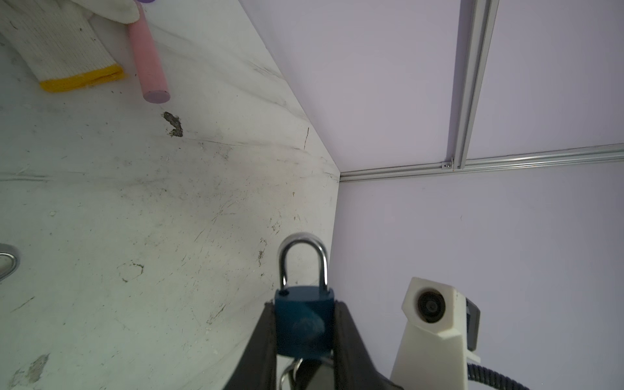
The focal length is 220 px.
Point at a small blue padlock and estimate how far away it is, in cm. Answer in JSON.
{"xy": [304, 304], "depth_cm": 8.7}
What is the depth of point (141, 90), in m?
0.234
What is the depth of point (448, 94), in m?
0.515
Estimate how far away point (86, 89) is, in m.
0.211
